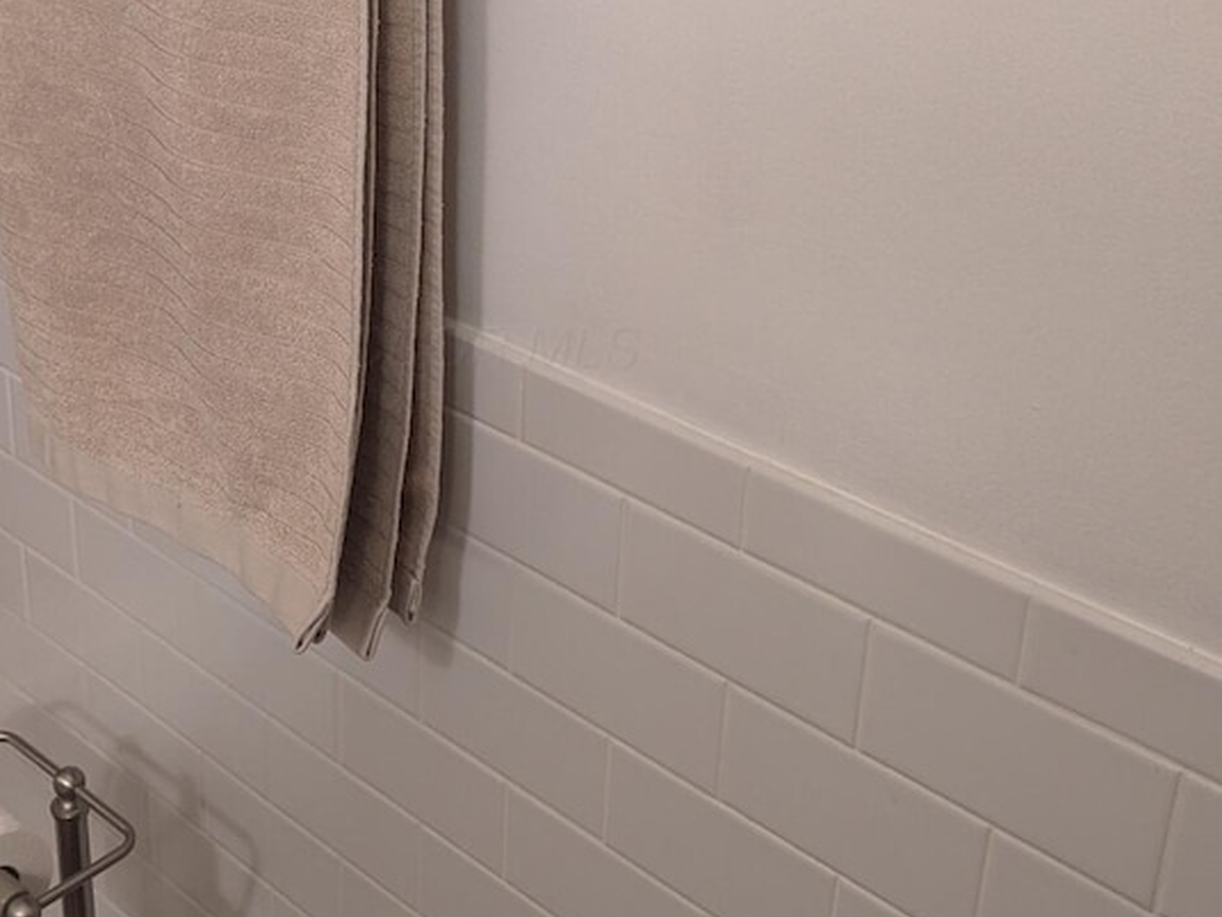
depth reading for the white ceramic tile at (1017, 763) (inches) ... 40.3
